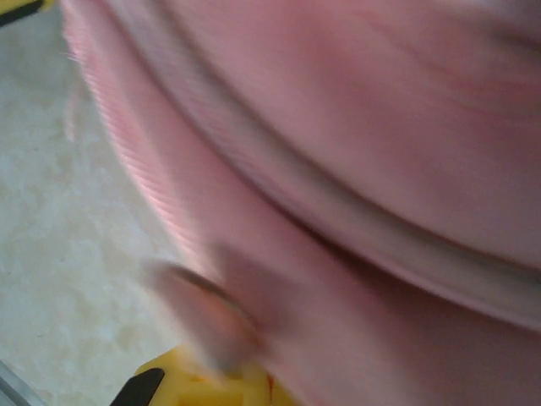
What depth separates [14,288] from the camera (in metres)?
0.214

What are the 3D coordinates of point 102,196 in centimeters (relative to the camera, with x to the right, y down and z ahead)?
(-9.8, -0.6, 19.3)

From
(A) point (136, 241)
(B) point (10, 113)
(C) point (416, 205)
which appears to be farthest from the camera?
(B) point (10, 113)

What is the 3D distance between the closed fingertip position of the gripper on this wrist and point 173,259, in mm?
96

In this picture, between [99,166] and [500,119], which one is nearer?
[500,119]

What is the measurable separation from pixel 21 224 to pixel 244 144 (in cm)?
17.7

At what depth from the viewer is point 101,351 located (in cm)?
18.8

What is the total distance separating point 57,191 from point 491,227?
229 millimetres

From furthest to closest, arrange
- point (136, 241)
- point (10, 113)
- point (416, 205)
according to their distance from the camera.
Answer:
point (10, 113) → point (136, 241) → point (416, 205)

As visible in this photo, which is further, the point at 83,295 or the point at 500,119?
the point at 83,295

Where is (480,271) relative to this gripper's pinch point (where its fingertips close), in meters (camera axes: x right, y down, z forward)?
(0.076, -0.012, 0.026)

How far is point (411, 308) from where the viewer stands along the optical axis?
4.93 inches

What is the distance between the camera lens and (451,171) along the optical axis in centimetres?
12.1

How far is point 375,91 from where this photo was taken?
130mm

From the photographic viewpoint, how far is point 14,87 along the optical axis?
22.4cm

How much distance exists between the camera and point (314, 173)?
0.128 meters

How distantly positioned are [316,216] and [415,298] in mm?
49

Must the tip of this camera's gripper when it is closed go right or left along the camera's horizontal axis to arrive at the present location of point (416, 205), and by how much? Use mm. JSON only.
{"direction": "right", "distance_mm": 52}

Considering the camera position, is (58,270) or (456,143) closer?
(456,143)

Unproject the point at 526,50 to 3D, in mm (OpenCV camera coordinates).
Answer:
(95, -58, 122)

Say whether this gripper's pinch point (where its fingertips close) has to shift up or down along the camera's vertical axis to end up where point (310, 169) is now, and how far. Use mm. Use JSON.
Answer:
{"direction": "up", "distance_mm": 50}

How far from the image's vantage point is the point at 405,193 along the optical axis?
0.398ft

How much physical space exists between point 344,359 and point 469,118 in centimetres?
10.3

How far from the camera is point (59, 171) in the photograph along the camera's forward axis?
0.675 feet

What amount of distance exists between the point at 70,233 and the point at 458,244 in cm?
20.6

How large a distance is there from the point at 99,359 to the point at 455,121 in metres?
0.215

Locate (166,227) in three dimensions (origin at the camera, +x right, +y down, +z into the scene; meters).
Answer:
(-0.055, 0.011, 0.176)
